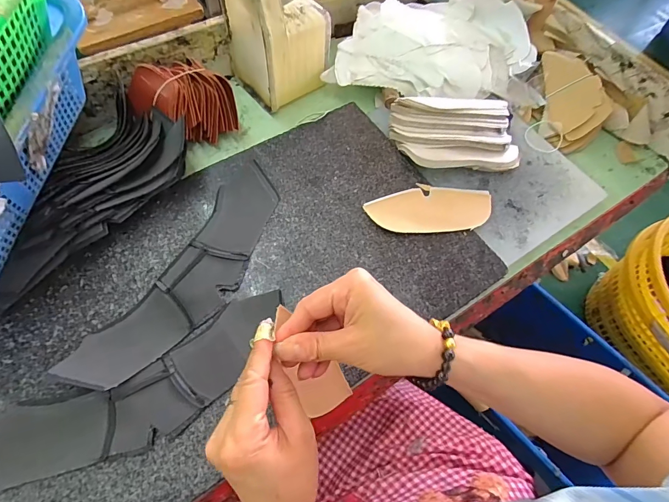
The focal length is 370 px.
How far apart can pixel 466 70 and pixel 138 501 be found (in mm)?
661

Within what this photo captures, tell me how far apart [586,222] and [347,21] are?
0.521m

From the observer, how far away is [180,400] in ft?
1.196

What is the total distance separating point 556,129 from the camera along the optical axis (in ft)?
1.821

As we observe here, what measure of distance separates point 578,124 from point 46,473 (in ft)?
2.526

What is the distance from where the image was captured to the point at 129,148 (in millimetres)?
480

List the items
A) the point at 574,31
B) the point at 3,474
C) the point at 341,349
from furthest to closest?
the point at 574,31, the point at 3,474, the point at 341,349

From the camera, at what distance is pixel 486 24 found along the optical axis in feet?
2.073

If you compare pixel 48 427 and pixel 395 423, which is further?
pixel 395 423

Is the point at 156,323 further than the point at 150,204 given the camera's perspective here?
No

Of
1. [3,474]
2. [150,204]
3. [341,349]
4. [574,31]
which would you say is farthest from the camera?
[574,31]

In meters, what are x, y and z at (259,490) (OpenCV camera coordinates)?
(-0.046, 0.147, 0.229)

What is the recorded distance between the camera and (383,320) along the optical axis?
252 mm

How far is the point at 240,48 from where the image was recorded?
568 mm

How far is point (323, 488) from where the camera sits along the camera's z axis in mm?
466

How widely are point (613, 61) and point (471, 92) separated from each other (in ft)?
0.735

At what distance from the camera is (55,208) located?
16.57 inches

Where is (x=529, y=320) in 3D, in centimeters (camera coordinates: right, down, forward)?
(41.2, 14.6, 78.4)

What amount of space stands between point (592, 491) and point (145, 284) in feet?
1.441

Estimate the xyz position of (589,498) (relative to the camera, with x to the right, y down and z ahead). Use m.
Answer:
(0.164, 0.159, 0.239)

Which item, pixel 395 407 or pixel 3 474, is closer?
pixel 3 474

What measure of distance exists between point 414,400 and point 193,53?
59.3 cm

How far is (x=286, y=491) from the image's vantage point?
239 millimetres
